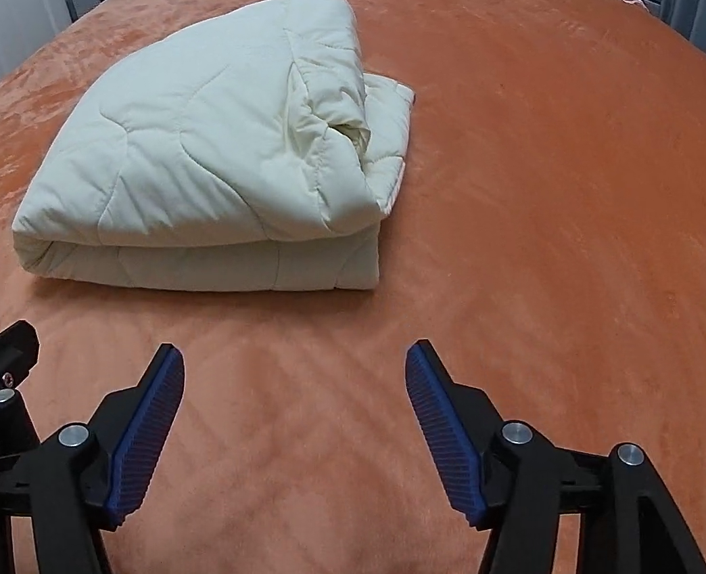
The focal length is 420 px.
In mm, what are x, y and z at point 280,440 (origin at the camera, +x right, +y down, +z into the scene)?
(-37, 83, 212)

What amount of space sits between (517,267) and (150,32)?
716 millimetres

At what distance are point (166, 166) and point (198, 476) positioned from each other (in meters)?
0.170

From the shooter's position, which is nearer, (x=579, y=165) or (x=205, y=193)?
(x=205, y=193)

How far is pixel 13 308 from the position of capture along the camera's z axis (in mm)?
247

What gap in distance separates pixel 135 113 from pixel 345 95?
5.29 inches

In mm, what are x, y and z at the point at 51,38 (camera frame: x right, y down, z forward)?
(-1247, -1035, 1187)

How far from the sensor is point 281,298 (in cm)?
26.7

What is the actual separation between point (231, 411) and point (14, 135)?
19.40 inches

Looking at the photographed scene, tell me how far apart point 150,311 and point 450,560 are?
23.6 centimetres

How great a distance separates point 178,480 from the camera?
0.194 m

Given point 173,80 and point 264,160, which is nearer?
point 264,160

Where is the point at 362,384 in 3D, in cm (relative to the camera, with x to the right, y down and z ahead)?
(0.6, 5.5, 23.3)

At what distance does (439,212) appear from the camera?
31.4 centimetres

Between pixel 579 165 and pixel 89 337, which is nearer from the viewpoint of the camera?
pixel 89 337

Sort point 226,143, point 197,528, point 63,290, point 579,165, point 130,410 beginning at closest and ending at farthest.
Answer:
point 130,410 → point 197,528 → point 226,143 → point 63,290 → point 579,165

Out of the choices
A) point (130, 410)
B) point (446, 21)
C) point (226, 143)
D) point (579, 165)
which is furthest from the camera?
point (446, 21)

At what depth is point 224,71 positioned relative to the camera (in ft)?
0.774

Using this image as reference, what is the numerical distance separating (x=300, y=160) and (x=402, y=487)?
0.179 m

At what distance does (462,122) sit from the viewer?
0.390 metres

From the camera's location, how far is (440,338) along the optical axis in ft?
0.825

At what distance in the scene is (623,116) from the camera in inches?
16.93

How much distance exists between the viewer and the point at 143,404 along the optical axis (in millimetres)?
87
